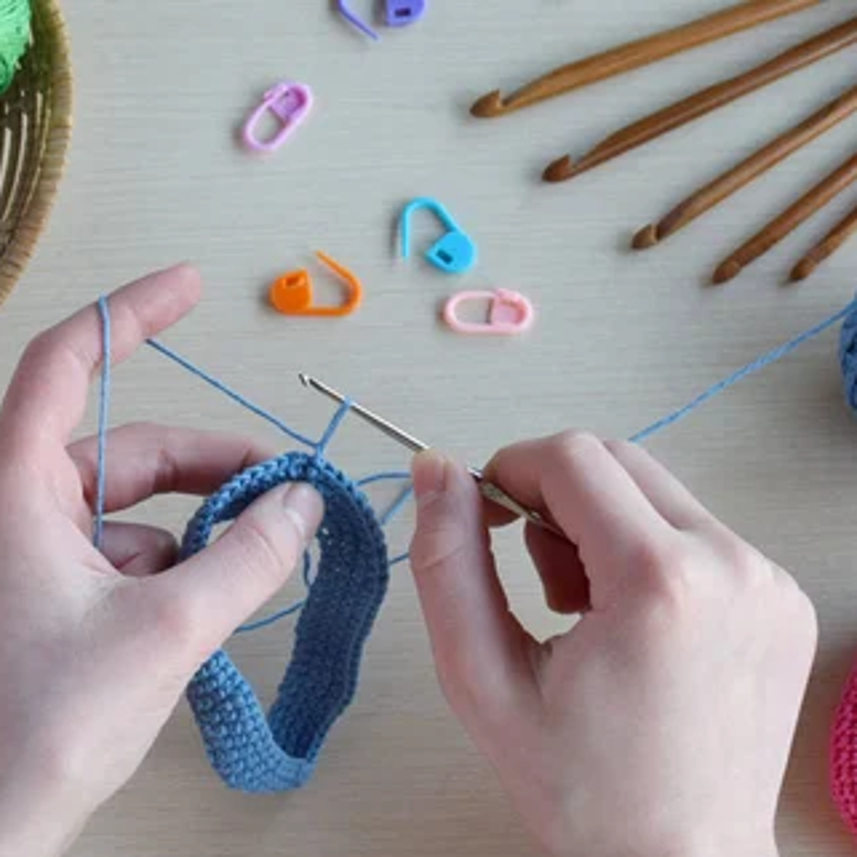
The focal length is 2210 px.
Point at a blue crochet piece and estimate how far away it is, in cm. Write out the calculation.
Position in the image: (313, 642)
Edges: (260, 791), (329, 463)
Apparent size = √((329 − 260)² + (791 − 463)²) = 335 px
True size ≈ 8.4 cm
Depth = focal length × true size / apparent size = 2210 × 8.4 / 335 = 55.4 cm
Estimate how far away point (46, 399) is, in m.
0.51
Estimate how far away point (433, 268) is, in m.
0.60
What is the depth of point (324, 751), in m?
0.58
